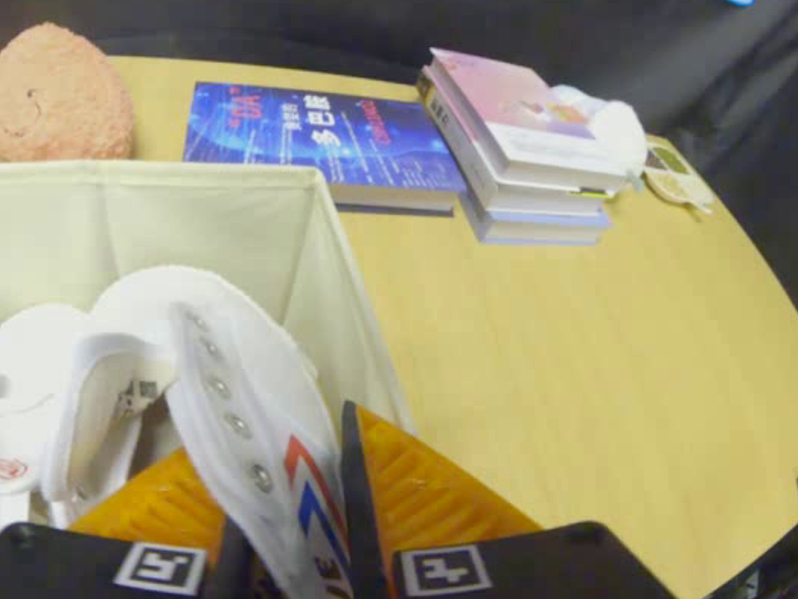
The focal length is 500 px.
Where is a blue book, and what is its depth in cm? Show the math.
Pixel: (366, 139)
Edges: (187, 131), (456, 164)
Size in the image = √((456 − 187)² + (164 − 131)²) = 271 px
True size ≈ 26.0 cm
Distance from the camera = focal length × true size / size in the image = 500 × 26.0 / 271 = 48.0 cm
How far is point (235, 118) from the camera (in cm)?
45.9
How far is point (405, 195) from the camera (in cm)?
44.8
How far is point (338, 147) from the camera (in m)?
0.460
